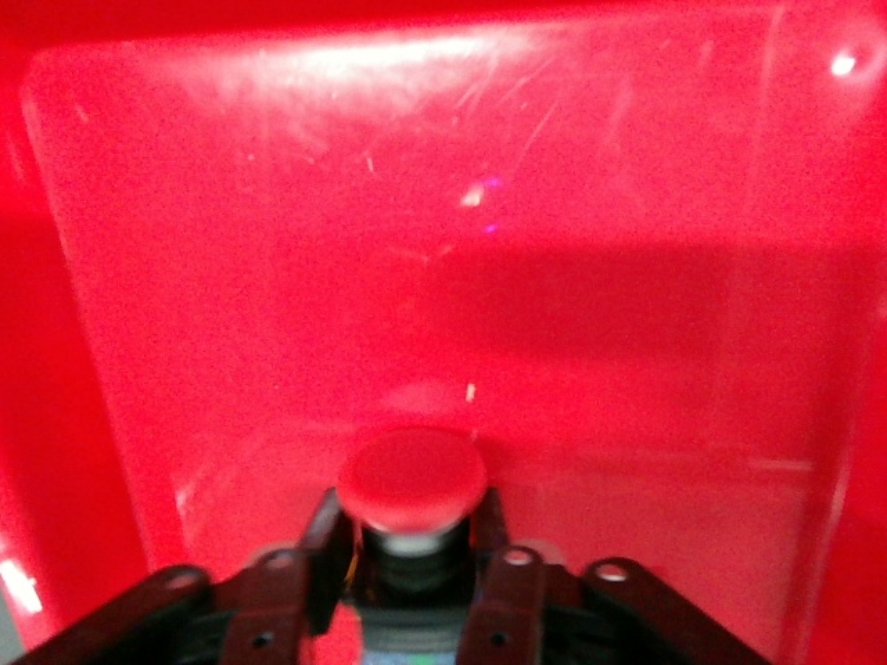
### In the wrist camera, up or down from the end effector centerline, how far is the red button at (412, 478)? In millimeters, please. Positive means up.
+30

